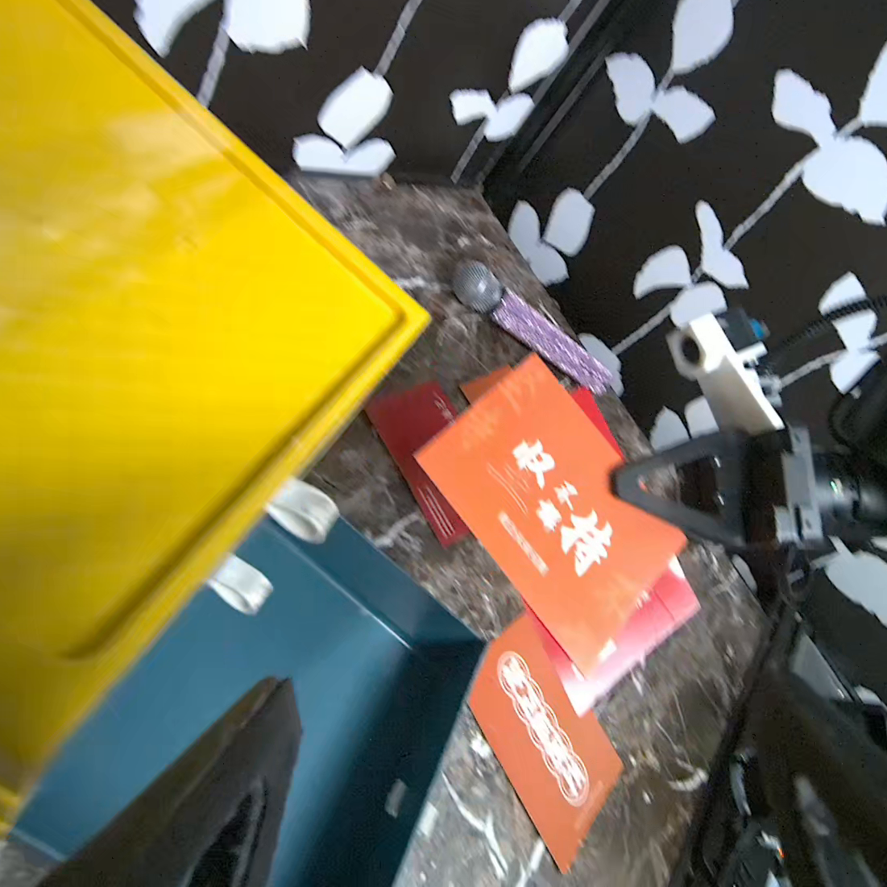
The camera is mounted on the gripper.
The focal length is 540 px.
<question>Check the distance from my fingertips to the card at (561,764). In millimetres, please.</question>
<answer>400</answer>
<question>What's the left-right separation from the fingertips to the yellow box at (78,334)? In millimetres, please.</question>
<answer>124 to the left</answer>
<question>Please estimate how far the yellow box lies ahead of the gripper tips along its pointing axis. In millimetres, please.</question>
<answer>80</answer>
